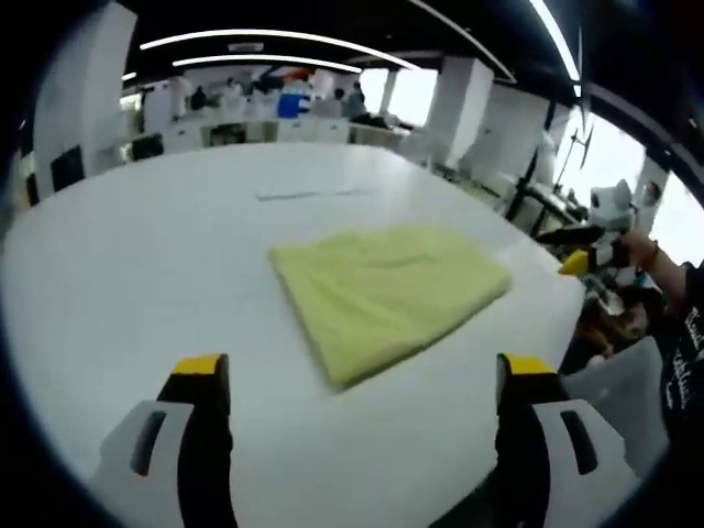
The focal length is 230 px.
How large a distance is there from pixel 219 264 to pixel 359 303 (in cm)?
19.6

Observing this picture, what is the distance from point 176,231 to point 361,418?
15.59 inches

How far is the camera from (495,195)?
13.201 ft

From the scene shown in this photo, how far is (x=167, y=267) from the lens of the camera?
246mm

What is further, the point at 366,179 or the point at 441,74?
the point at 441,74

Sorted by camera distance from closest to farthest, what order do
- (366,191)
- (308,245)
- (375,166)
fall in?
1. (308,245)
2. (366,191)
3. (375,166)

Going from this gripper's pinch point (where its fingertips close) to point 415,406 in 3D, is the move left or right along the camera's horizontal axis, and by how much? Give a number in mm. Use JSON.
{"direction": "right", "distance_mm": 53}

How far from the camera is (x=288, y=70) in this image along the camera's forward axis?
4405 millimetres

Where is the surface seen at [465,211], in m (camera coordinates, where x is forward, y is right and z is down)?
(0.644, 0.314, -0.143)

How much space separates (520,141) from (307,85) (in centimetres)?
517.7

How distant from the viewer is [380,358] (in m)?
0.220

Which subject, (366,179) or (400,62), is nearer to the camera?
(366,179)

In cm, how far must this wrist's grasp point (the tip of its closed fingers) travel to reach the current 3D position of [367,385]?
9.9

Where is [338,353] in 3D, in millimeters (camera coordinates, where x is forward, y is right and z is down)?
(216, -23, 93)

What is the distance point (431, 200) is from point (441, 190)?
0.484ft

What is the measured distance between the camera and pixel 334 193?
0.537 metres

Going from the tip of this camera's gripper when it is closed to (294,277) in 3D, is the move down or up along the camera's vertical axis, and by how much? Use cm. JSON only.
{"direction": "up", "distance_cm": 2.7}

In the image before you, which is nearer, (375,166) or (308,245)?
(308,245)

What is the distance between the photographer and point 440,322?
0.894 ft

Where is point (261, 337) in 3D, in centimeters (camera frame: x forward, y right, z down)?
(21.3, -10.2, 7.9)

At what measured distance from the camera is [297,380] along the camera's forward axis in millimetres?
187

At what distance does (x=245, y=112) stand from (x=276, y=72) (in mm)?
4410

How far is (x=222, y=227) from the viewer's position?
34.7cm

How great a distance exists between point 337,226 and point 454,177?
11.397ft

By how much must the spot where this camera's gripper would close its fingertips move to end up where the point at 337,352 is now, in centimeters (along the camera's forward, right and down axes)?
(9.2, -2.1, 4.1)

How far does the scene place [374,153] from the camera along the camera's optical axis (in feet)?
3.384

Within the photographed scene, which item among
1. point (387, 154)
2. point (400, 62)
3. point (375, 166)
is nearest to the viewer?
point (375, 166)
